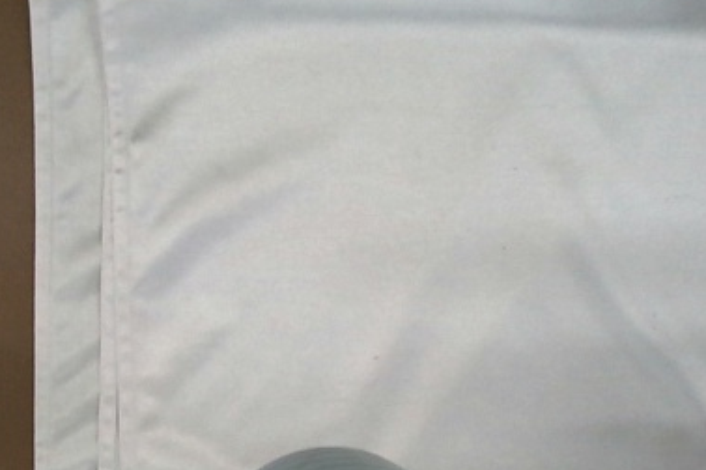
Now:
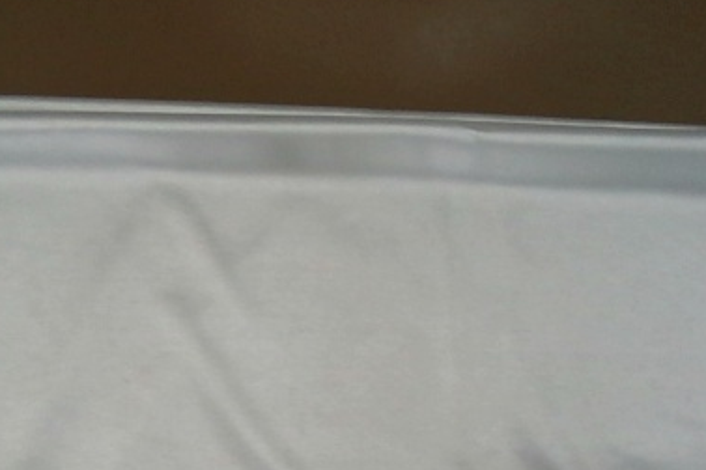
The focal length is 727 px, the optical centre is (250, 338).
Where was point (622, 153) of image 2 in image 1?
out of view
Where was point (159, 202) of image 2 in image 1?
[545, 61]
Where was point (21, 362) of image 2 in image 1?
[401, 230]
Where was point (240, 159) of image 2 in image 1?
[632, 13]
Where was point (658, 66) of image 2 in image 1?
out of view
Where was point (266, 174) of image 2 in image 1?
[657, 30]
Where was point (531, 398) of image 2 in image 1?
out of view
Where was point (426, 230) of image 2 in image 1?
out of view
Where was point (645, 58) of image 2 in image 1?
out of view
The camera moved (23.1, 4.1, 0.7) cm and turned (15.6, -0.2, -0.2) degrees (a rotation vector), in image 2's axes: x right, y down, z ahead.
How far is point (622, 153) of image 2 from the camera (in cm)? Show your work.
In image 1: out of view, so can't triangulate
Depth ≈ 44.5 cm
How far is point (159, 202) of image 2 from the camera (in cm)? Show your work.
In image 1: (545, 61)
Lens distortion: small
Corrected for the turn = (545, 61) rotated by (-15.6, 0.2, 0.2) degrees = (530, 272)
Parallax in x = 530 − 159 = 371 px
Pixels from centre = 530 − 250 = 280 px
Depth = (focal length × move right − pixels from centre × move ahead) / parallax = (727 × 23.1 − 280 × 0.7) / 371 = (16793.7 − 196) / 371 = 16597.7 / 371 = 44.7 cm
